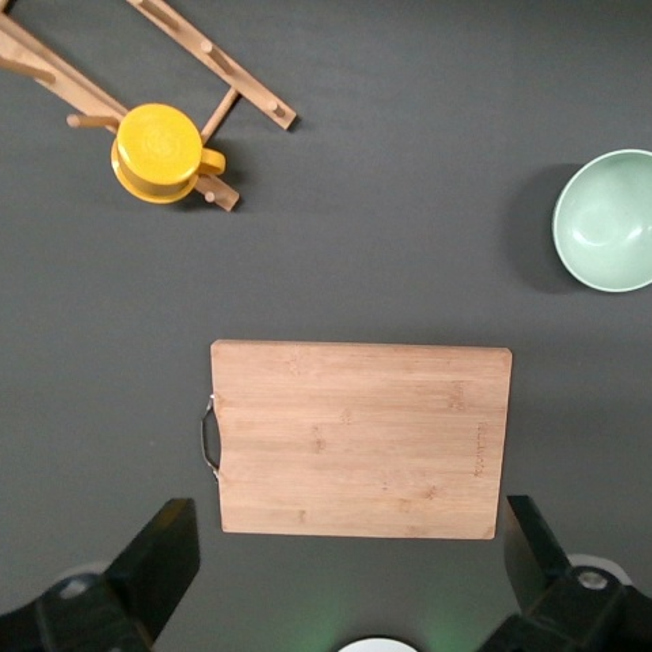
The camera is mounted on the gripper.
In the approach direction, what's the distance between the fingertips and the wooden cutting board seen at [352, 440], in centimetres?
43.6 centimetres
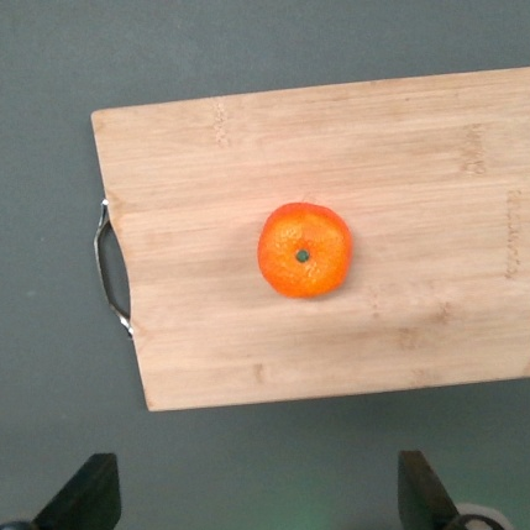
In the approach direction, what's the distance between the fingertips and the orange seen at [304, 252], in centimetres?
15.7 centimetres
